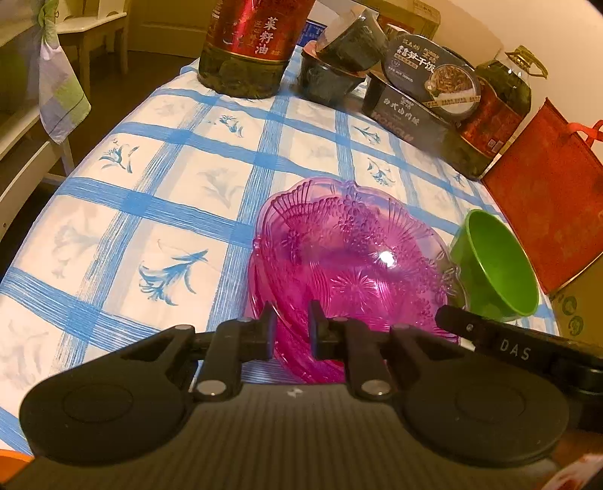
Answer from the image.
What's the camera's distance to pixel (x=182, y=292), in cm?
The camera is 20.6 cm from pixel (x=182, y=292).
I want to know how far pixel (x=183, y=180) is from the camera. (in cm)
It's about 27.2 cm away.
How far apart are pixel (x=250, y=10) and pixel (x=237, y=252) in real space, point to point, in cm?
The distance is about 35.2 cm.
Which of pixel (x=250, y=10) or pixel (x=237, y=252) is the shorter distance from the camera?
Pixel (x=237, y=252) is closer.
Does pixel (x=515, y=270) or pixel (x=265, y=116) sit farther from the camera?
That's pixel (x=265, y=116).
